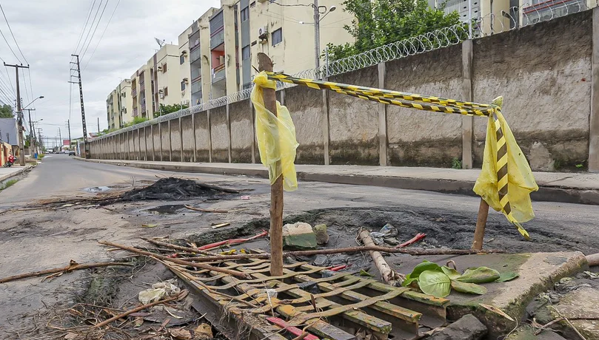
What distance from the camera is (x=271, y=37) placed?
26608mm

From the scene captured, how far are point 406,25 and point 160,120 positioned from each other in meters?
20.9

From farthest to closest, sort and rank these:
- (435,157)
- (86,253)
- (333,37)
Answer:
1. (333,37)
2. (435,157)
3. (86,253)

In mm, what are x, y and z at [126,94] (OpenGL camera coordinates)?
(-28415, 12299, -67352)

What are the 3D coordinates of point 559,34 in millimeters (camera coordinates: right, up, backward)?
(4785, 2496, -7158)

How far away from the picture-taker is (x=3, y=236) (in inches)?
170

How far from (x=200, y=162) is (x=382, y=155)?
14.6 m

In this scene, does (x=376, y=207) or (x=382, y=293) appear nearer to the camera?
(x=382, y=293)

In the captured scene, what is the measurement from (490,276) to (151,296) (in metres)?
2.02

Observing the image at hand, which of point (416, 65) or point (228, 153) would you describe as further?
point (228, 153)

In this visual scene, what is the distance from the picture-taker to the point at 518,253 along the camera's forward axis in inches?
104

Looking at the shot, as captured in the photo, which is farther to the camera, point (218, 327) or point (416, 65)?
point (416, 65)

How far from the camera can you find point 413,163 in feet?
33.2

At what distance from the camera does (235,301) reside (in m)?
2.15

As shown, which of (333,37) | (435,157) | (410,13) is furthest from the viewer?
(333,37)

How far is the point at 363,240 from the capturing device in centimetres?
335

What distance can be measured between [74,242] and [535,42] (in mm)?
8257

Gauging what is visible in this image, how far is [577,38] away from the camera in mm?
6900

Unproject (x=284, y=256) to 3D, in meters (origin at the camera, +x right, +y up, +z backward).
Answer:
(-0.11, -0.67, -3.07)

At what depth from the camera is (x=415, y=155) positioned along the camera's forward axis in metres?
10.0

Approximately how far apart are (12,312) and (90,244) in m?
1.56

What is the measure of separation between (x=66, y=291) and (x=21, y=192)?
9.48m

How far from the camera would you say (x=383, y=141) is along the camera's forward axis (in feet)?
35.8
